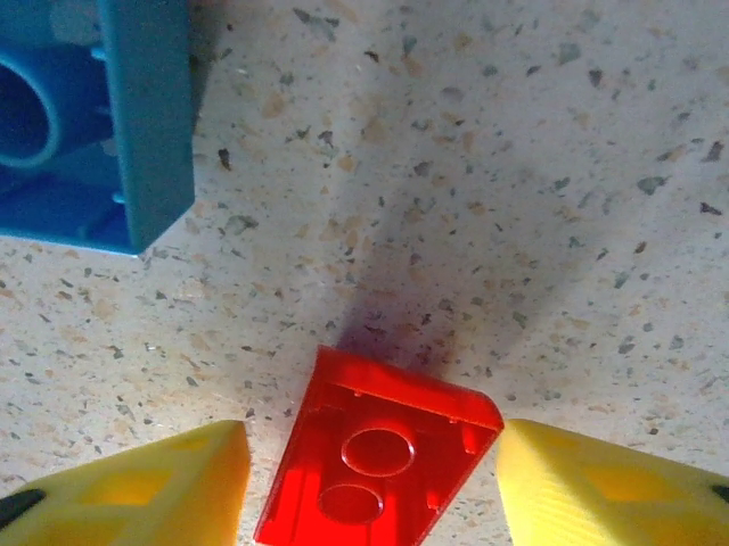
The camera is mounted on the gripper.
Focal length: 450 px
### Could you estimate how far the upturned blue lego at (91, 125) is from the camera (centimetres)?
6

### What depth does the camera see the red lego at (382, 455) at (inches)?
3

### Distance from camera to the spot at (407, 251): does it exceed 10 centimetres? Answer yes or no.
no

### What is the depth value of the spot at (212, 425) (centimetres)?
9

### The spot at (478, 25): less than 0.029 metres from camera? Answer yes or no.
no

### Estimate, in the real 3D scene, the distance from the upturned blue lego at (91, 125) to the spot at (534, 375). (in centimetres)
9

